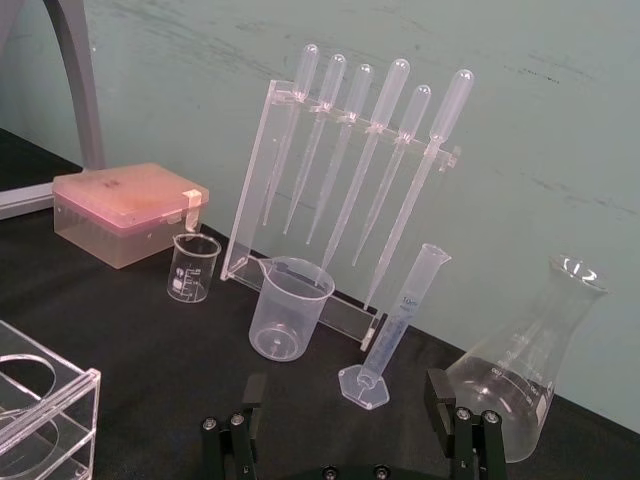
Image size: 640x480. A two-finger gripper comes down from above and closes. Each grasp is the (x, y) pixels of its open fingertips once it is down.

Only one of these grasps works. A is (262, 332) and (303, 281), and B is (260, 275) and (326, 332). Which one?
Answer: B

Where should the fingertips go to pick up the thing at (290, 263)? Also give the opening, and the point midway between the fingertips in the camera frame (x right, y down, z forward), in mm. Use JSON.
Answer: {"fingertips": [[245, 274], [331, 334]], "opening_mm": 90, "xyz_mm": [-30, 46, 318]}

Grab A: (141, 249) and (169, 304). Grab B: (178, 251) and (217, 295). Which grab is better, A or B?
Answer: B

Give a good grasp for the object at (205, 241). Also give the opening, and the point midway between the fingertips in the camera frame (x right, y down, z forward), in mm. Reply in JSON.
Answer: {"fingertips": [[169, 251], [214, 298]], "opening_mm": 73, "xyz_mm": [-115, 24, 339]}

